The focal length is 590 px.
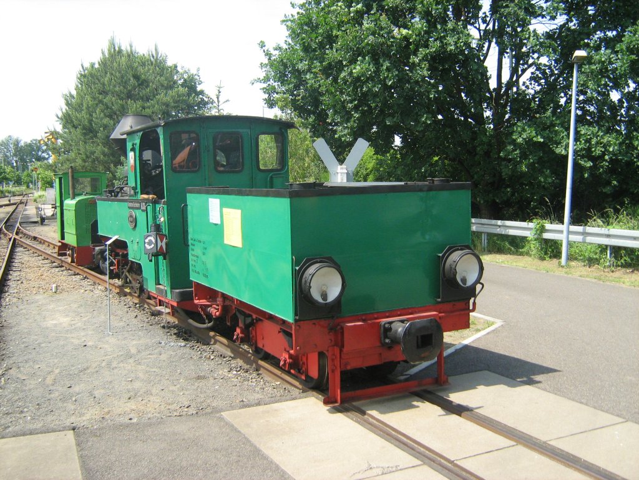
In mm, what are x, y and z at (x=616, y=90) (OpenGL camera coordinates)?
(6738, 3373, -13305)

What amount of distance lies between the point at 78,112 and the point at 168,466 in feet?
127

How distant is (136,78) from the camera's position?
3775cm

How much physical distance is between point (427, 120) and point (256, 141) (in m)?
7.67

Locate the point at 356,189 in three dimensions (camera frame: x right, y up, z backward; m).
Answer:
(0.31, 0.42, -4.95)

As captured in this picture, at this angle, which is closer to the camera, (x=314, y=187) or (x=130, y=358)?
(x=314, y=187)

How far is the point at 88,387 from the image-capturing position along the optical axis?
229 inches

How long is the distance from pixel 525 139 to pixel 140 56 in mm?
31170

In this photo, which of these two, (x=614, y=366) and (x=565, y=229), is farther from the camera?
(x=565, y=229)

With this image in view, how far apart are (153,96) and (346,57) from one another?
25873 mm

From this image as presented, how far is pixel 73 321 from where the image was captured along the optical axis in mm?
8703

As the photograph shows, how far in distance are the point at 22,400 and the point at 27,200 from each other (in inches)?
2625

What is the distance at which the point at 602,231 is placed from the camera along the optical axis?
11.9m

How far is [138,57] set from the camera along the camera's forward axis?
126 ft

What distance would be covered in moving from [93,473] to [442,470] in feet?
7.76

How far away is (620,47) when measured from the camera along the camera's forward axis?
41.8ft

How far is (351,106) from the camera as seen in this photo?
15.7 meters

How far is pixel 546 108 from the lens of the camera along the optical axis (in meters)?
14.7

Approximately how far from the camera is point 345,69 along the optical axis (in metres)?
15.2

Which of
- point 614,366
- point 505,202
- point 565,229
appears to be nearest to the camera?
point 614,366

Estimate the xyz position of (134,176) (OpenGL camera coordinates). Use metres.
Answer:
(-2.68, 0.92, -8.52)

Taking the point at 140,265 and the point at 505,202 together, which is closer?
the point at 140,265

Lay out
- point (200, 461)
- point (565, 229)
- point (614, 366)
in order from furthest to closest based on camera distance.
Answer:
point (565, 229) > point (614, 366) > point (200, 461)
